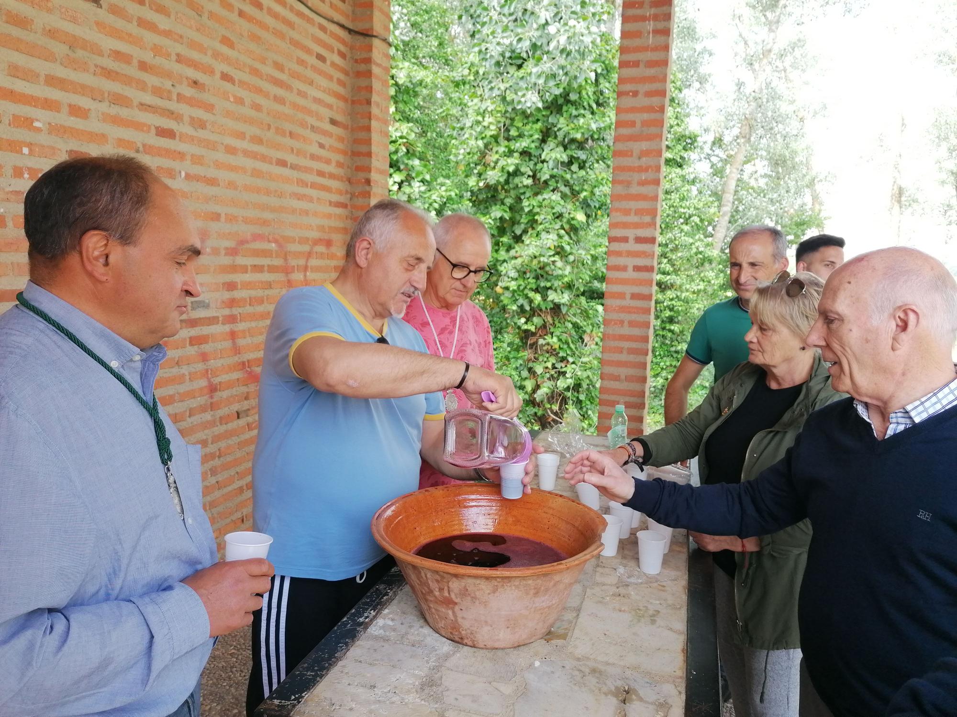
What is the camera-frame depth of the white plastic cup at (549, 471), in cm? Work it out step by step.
Edge pixels: (548, 452), (548, 491)
Real size across the view ≈ 15.3 cm
Size in the image = 491 - 452 = 39 px
Focal length ≈ 680 px
Depth = focal length * real size / size in the image = 680 * 15.3 / 39 = 266.8 cm
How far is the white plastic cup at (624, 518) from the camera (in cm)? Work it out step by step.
Edge pixels: (621, 503), (621, 538)
Real size across the view ≈ 12.1 cm
Size in the image = 538 - 503 = 35 px
Depth = focal length * real size / size in the image = 680 * 12.1 / 35 = 235.1 cm
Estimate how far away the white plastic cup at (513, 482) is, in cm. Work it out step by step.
Edge pixels: (513, 462), (513, 499)
Real size across the view ≈ 10.4 cm
Size in the image = 499 - 462 = 37 px
Depth = focal length * real size / size in the image = 680 * 10.4 / 37 = 191.1 cm
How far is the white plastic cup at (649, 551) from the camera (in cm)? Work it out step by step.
Edge pixels: (650, 530), (650, 574)
Real size across the view ≈ 13.4 cm
Size in the image = 574 - 530 = 44 px
Depth = focal length * real size / size in the image = 680 * 13.4 / 44 = 207.1 cm
